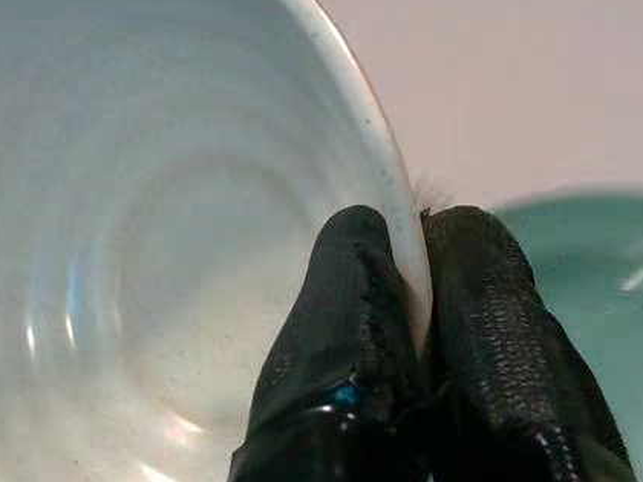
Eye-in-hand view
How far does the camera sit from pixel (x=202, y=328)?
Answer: 0.143 m
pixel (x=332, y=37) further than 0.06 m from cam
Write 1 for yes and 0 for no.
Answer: 1
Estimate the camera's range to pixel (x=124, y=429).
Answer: 0.154 m
